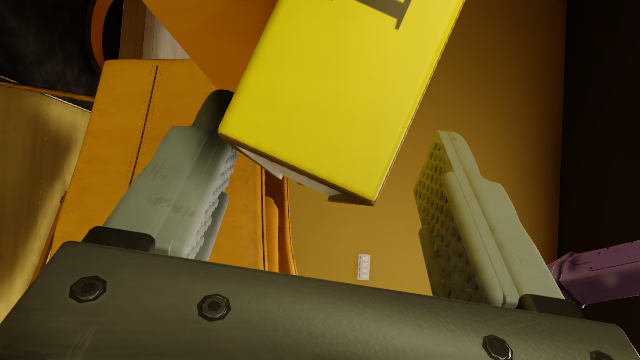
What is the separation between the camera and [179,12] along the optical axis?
0.396ft

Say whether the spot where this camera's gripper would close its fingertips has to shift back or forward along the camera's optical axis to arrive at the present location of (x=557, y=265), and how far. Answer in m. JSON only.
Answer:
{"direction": "forward", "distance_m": 0.505}

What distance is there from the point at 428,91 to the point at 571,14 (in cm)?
126.2

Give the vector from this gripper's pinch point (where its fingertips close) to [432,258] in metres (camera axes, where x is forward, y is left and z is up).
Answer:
(-0.027, -0.029, -0.037)

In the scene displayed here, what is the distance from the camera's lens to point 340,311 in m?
0.064

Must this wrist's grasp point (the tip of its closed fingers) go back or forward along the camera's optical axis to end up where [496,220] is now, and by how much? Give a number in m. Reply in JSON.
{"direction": "back", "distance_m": 0.045}

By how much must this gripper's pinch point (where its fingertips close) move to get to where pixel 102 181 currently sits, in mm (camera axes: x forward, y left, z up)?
(557, 376, -15)

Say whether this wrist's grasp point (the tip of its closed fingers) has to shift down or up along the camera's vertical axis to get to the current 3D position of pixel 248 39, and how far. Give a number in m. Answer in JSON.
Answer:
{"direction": "up", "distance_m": 0.034}

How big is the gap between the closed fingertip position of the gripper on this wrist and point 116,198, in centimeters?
64.3

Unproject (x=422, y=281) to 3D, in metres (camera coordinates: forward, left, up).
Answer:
(3.194, -0.787, -0.779)

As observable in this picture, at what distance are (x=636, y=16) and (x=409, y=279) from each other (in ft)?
7.447

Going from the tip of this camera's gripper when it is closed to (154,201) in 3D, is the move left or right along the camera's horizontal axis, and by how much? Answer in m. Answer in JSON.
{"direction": "left", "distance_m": 0.040}

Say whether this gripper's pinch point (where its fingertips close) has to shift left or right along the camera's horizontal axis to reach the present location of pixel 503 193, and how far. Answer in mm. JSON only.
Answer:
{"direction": "right", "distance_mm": 48}

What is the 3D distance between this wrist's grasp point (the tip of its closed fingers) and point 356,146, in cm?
6.6

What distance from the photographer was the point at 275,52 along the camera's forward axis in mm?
87

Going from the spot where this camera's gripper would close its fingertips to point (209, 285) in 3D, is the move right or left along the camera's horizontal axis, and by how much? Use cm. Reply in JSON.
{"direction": "left", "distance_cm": 2.2}

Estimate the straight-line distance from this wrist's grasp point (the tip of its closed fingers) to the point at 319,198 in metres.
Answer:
3.054

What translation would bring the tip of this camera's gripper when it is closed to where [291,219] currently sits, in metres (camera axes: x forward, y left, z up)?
(3.037, 0.223, -0.316)

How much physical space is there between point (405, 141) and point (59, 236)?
9.217 ft

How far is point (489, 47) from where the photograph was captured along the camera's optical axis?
3.287 metres
